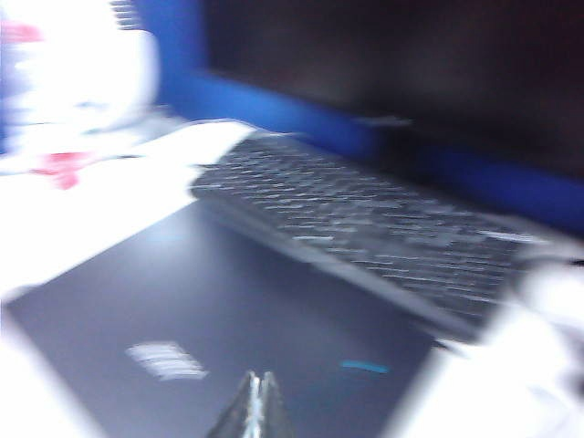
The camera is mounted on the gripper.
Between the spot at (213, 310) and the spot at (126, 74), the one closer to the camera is the spot at (213, 310).
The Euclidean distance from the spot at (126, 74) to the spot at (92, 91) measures 61 millimetres.
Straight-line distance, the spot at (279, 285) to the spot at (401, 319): 119 millimetres.
